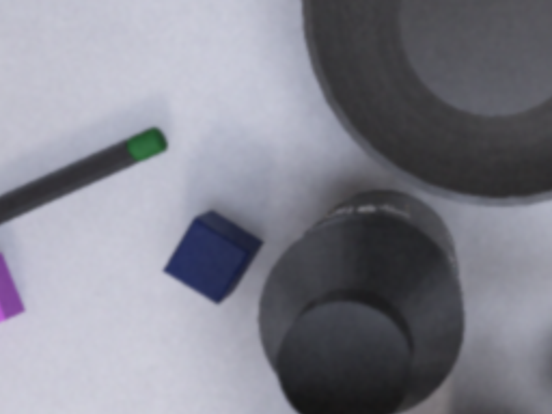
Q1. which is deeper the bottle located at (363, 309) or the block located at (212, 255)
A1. the block

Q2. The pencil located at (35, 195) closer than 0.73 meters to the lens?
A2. yes

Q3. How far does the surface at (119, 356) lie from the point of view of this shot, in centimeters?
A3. 30.7 centimeters

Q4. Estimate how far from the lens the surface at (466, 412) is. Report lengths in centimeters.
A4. 28.0 centimeters

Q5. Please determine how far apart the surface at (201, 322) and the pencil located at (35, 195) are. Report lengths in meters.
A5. 0.076 meters

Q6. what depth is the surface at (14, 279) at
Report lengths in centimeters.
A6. 31.2 centimeters

